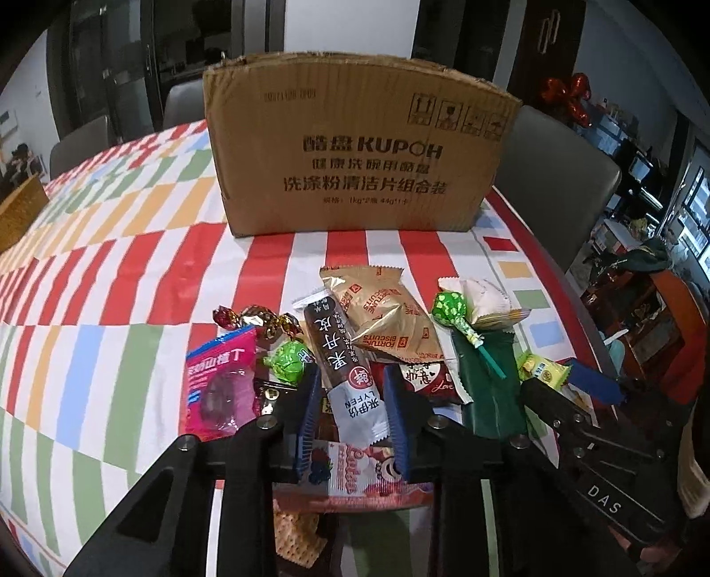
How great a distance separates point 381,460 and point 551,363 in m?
0.14

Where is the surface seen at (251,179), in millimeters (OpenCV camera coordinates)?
(-74, -91, 178)

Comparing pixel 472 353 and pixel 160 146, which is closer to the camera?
pixel 472 353

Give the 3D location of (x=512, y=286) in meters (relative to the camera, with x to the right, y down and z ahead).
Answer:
(0.149, -0.014, 0.222)

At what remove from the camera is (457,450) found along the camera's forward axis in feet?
0.21

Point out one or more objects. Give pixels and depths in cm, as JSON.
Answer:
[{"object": "gold biscuit pouch", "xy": [385, 320], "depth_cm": 14.4}, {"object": "open brown cardboard box", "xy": [355, 151], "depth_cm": 17.3}, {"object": "green lollipop", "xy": [456, 315], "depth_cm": 17.5}, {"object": "pink sachet", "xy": [219, 386], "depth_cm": 12.8}, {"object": "long brown-and-silver bar", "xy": [344, 364], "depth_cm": 14.2}, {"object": "striped tablecloth", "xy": [133, 275], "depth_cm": 19.4}]

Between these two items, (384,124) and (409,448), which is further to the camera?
(384,124)

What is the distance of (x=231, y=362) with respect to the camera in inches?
5.27

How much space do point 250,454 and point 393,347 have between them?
10.1cm

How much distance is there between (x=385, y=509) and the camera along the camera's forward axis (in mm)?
103

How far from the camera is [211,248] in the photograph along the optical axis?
0.719 ft

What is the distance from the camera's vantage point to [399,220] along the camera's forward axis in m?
0.24

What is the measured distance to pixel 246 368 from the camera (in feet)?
0.44

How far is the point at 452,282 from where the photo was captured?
0.20 metres

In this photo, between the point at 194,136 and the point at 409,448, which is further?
the point at 194,136

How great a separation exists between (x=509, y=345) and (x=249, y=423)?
0.18 metres

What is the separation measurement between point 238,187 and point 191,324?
0.11m

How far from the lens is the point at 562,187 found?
0.46 meters
